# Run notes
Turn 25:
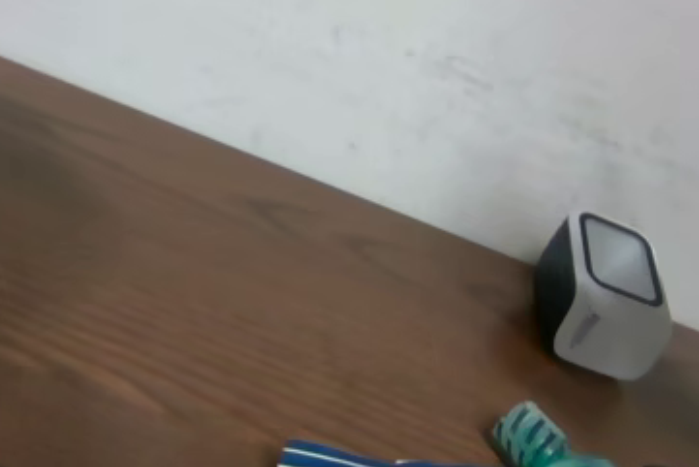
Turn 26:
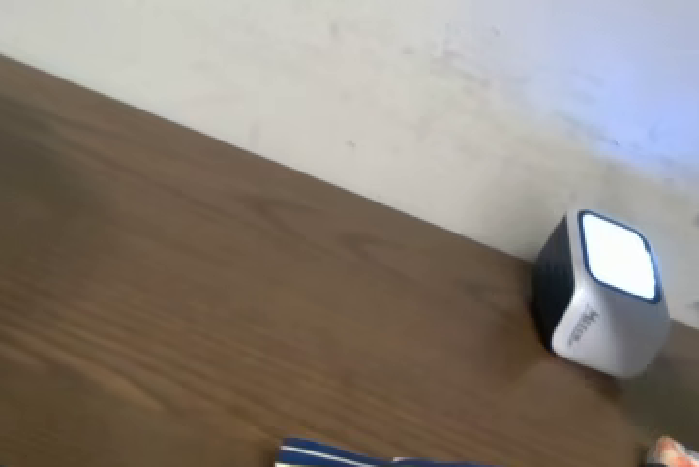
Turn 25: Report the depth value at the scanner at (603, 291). around 48.1 centimeters
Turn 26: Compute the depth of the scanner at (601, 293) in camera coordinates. around 48.1 centimeters
